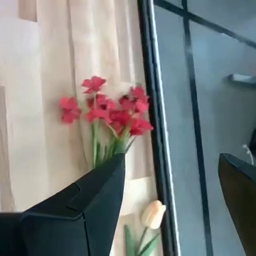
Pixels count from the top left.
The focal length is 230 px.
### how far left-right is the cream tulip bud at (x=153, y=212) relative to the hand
Left: 1.4 cm

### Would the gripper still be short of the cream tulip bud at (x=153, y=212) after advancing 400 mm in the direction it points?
No

